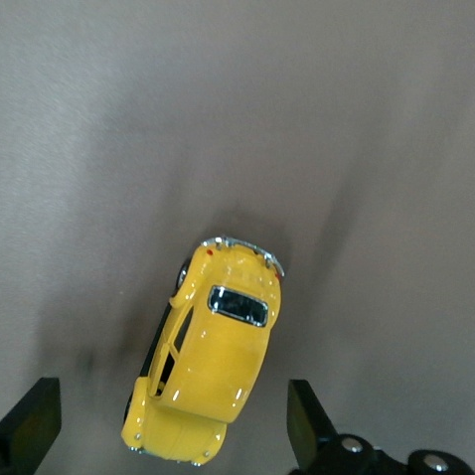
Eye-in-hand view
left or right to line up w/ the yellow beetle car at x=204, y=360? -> right
